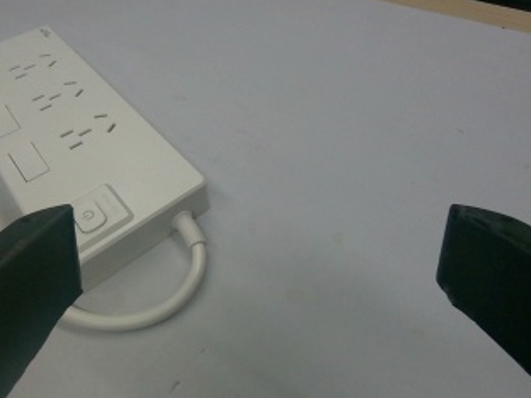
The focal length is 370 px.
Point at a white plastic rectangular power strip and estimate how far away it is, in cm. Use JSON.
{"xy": [75, 148], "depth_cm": 21.1}
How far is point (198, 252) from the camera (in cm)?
18.6
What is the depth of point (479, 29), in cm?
32.4
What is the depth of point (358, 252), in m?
0.196
